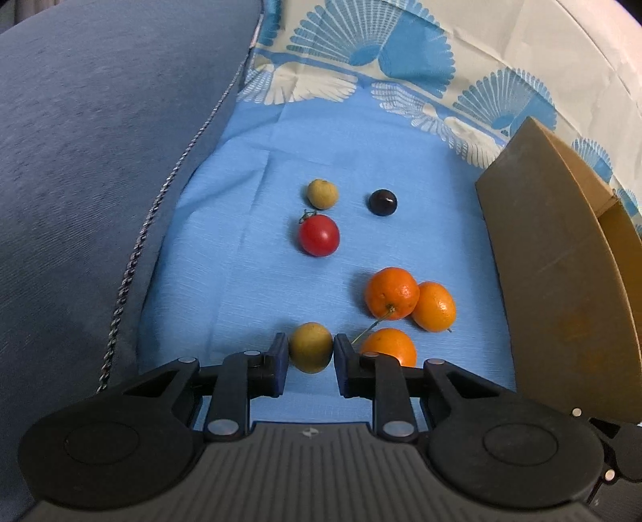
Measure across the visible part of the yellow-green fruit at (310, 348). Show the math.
Actual size ~ 2.6 cm
Edges: (310, 322), (310, 373)
Apparent size = 373 - 322 = 51 px
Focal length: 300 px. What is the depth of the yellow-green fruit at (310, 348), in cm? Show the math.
Depth = focal length * actual size / apparent size = 300 * 2.6 / 51 = 15.3 cm
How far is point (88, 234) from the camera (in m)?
0.10
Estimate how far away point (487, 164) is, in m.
0.40
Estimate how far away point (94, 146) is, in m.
0.09
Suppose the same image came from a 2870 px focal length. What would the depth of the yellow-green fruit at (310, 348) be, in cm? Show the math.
Depth = focal length * actual size / apparent size = 2870 * 2.6 / 51 = 146.3 cm
